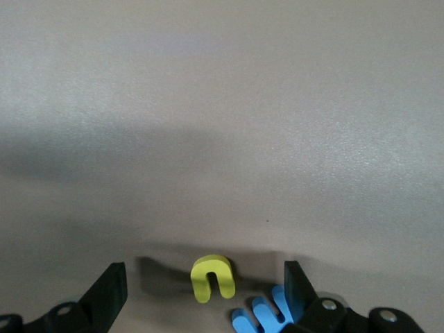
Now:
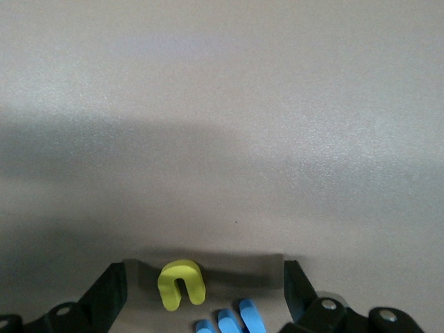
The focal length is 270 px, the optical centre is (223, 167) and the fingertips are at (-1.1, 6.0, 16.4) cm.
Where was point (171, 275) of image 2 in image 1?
[203, 269]
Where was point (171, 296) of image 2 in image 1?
[202, 289]
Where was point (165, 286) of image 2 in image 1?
[197, 279]
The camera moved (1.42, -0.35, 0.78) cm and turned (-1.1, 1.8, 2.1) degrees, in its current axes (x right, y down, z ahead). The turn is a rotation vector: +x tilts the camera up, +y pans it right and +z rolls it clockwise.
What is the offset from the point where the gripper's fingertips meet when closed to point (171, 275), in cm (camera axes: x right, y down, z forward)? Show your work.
Same point in image 1: (203, 269)
Lens distortion: small
Without the rotation = (203, 269) rotated by (1.1, -1.8, -2.1) degrees = (198, 264)
Shift in x = 198 − 171 = 27 px
Pixels from centre = 198 − 223 = -25 px
Depth = (focal length × move right − pixels from centre × move ahead) ÷ shift = (270 × 1.42 − (-25) × 0.78) ÷ 27 = (383.4 − (-19.5)) ÷ 27 = 402.9 ÷ 27 = 14.9 cm
Right of the camera = (x − centre x) × depth ÷ focal length = (171 − 223) × 14.9 ÷ 270 = -2.9 cm
Down from the camera = (y − centre y) × depth ÷ focal length = (275 − 167) × 14.9 ÷ 270 = 6.0 cm
Offset = (right, down, depth) − fingertips = (-2.9, 6.0, 14.9) − (-1.1, 6.0, 16.4) = (-1.8, 0.0, -1.5) cm
Between the fingers? yes
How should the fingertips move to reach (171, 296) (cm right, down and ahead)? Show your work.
Same point in image 1: (202, 289)
Lens distortion: small
Without the rotation = (202, 289) rotated by (1.1, -1.8, -2.1) degrees = (198, 284)
Shift in x = 198 − 171 = 27 px
Pixels from centre = 198 − 223 = -25 px
Depth = (focal length × move right − pixels from centre × move ahead) ÷ shift = (270 × 1.42 − (-25) × 0.78) ÷ 27 = (383.4 − (-19.5)) ÷ 27 = 402.9 ÷ 27 = 14.9 cm
Right of the camera = (x − centre x) × depth ÷ focal length = (171 − 223) × 14.9 ÷ 270 = -2.9 cm
Down from the camera = (y − centre y) × depth ÷ focal length = (296 − 167) × 14.9 ÷ 270 = 7.1 cm
Offset = (right, down, depth) − fingertips = (-2.9, 7.1, 14.9) − (-1.1, 6.0, 16.4) = (-1.8, 1.1, -1.5) cm
Between the fingers? maybe
